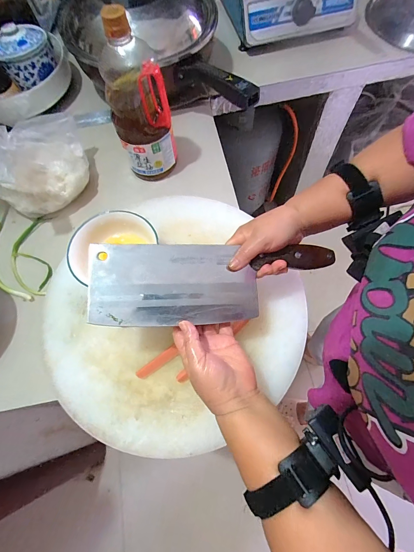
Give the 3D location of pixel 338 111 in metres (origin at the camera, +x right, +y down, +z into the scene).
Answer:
(0.427, -0.532, 0.890)

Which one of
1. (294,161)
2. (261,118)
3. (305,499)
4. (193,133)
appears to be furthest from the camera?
(294,161)

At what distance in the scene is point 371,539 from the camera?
8.29 inches

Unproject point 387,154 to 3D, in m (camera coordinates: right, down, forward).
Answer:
(0.203, -0.136, 0.309)

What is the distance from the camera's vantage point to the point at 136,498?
3.335 ft

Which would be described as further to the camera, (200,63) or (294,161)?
(294,161)

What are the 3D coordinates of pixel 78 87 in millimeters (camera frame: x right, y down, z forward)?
(-331, -487, 710)

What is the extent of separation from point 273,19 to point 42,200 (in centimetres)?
69.0

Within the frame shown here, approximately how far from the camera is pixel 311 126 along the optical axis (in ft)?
3.07

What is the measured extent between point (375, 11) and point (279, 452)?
3.675 feet

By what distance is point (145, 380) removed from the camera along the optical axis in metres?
0.39

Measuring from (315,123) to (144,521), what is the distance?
4.992ft

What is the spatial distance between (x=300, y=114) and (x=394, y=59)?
26.4cm

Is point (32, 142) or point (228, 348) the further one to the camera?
point (32, 142)

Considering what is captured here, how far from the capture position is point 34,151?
1.572 ft

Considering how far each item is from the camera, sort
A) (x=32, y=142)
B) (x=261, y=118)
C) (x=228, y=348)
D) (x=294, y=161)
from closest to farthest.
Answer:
(x=228, y=348)
(x=32, y=142)
(x=261, y=118)
(x=294, y=161)

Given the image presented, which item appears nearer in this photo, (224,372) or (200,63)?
(224,372)

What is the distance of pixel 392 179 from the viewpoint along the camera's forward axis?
1.024 feet

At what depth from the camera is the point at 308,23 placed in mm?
689

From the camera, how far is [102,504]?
0.99m

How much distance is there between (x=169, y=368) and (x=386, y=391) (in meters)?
0.27

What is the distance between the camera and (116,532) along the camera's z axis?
967 mm

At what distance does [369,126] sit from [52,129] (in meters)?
1.01
